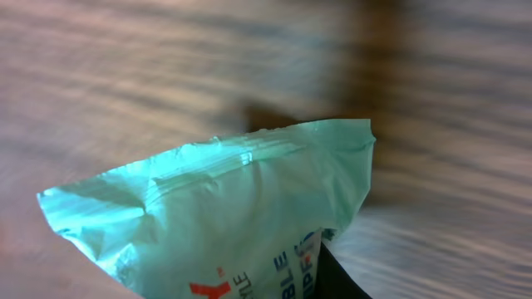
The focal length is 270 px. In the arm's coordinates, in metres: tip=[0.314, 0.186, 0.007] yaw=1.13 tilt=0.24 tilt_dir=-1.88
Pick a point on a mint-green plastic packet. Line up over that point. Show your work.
Mint-green plastic packet: pixel (198, 223)
Going straight down, the gripper lands at: (272, 218)
Offset right in the image ≈ -0.007 m
Offset up in the image ≈ 0.034 m
Image right, in the arm's axes = (cos(yaw), sin(yaw)) = (cos(1.13), sin(1.13)) = (0.427, 0.904)
Image up, in the arm's axes = (-sin(yaw), cos(yaw)) = (-0.904, 0.427)
Move = offset right · image right + offset up · image up = -0.007 · (0.427, 0.904) + 0.034 · (-0.904, 0.427) = (-0.034, 0.008) m
Goal = tip + move = (0.314, 0.186) + (-0.034, 0.008) = (0.280, 0.194) m
Distance to move = √((-0.034)² + 0.008²) = 0.035 m
Lined up before the move (within 0.02 m)? 0.035 ≥ 0.02, so no
